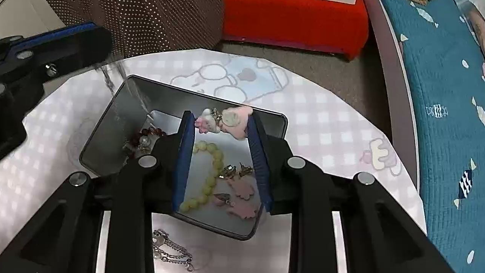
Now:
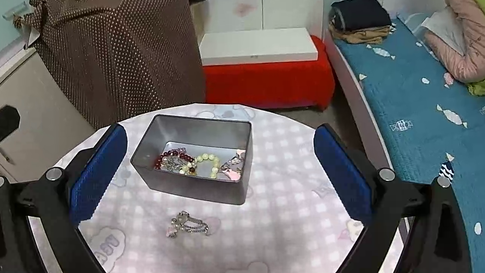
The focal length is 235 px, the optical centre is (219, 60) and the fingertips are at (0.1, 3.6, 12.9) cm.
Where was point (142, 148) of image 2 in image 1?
[110, 121]
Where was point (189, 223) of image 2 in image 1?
[166, 248]
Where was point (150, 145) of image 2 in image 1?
[124, 115]
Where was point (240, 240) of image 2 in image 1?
out of view
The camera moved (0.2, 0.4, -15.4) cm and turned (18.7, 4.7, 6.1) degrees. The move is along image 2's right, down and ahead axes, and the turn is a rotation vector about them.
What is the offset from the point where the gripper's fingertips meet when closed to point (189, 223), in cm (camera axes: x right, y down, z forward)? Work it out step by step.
In image 1: (166, 248)
Lens distortion: too large to triangulate
Estimated depth ≈ 24.3 cm
Right of the camera ≈ -3.9 cm
Down from the camera ≈ 20.6 cm
Offset = (right, down, depth) - fingertips = (-3.9, 20.6, 24.3) - (0.1, 3.6, 12.9) = (-4.0, 17.0, 11.4) cm
If I closed now, would that point be between the fingertips? no
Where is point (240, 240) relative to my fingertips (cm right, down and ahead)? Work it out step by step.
In image 1: out of view, so can't triangulate
Estimated depth ≈ 21.6 cm
Right of the camera ≈ 2.5 cm
Down from the camera ≈ 21.3 cm
Offset = (right, down, depth) - fingertips = (2.5, 21.3, 21.6) - (0.1, 3.6, 12.9) = (2.4, 17.7, 8.7) cm
If I closed now, would that point be between the fingertips? no
